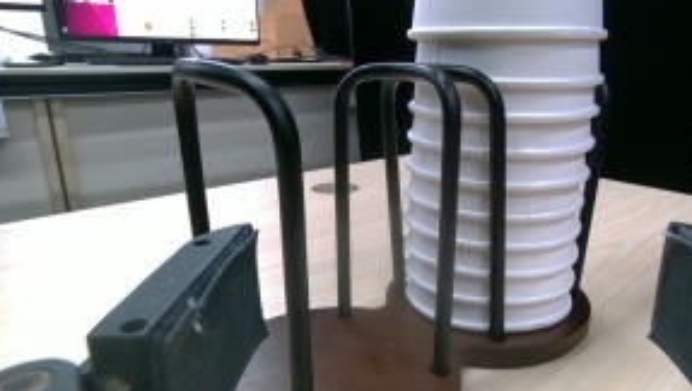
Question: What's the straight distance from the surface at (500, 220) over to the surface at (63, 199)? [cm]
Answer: Roughly 145.7 centimetres

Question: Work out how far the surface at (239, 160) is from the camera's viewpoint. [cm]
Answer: Roughly 173.4 centimetres

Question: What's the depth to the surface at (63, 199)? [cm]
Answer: Roughly 143.8 centimetres

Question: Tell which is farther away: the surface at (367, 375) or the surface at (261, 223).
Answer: The surface at (261, 223)

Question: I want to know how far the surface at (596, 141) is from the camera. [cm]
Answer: Roughly 23.9 centimetres

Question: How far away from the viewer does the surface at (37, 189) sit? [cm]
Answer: Roughly 139.3 centimetres

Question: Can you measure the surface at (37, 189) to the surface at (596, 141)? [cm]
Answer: Roughly 145.2 centimetres

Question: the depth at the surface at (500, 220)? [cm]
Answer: Roughly 21.1 centimetres

